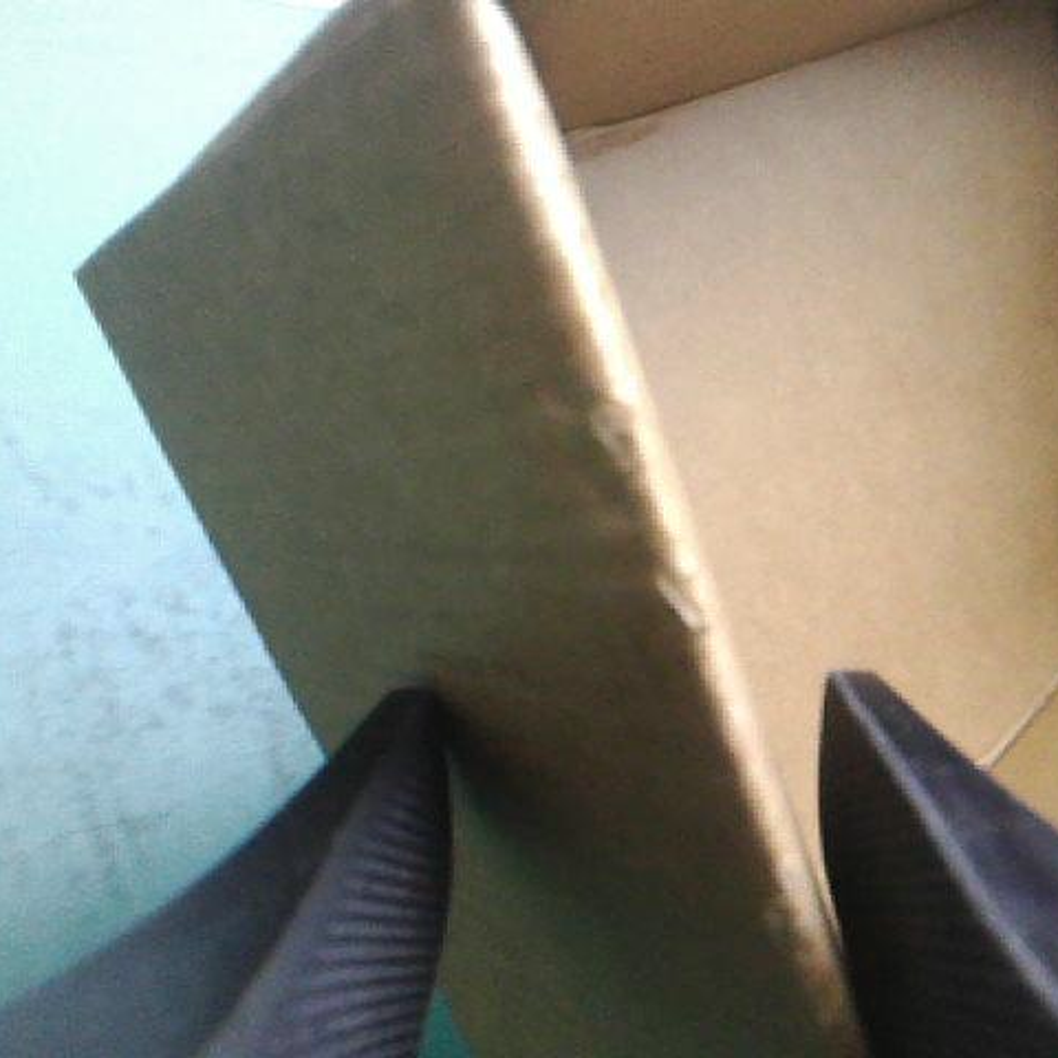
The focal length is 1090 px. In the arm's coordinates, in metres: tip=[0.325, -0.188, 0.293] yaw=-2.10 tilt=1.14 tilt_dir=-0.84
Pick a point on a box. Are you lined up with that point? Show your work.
Box: pixel (488, 329)
Going straight down, the gripper lands at: (514, 841)
Gap right in the image: about -0.038 m
Gap up in the image: about 0.015 m
Image right, in the arm's axes = (cos(yaw), sin(yaw)) = (cos(-2.10), sin(-2.10)) = (-0.505, -0.863)
Image up, in the arm's axes = (-sin(yaw), cos(yaw)) = (0.863, -0.505)
Move = gap right * image right + gap up * image up = -0.038 * (-0.505, -0.863) + 0.015 * (0.863, -0.505) = (0.032, 0.025) m
New position = tip + move = (0.325, -0.188) + (0.032, 0.025) = (0.357, -0.163) m
Length of the move = sqrt(0.032^2 + 0.025^2) = 0.041 m
Lined up (within 0.02 m)? 0.041 >= 0.02, so no
